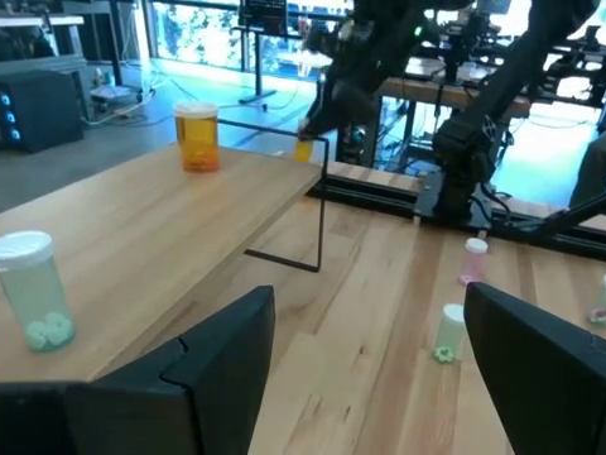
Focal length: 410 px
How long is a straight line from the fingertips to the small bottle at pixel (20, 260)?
approx 184 mm
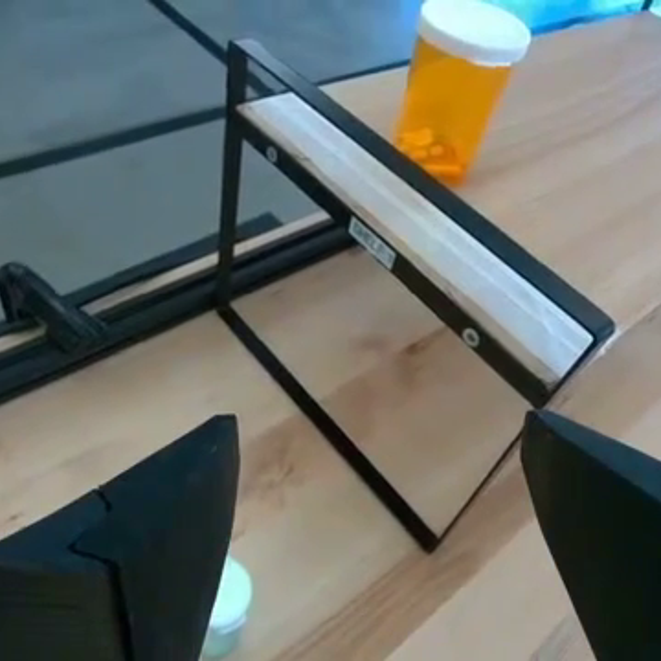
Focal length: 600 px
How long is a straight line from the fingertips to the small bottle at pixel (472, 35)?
approx 183 mm
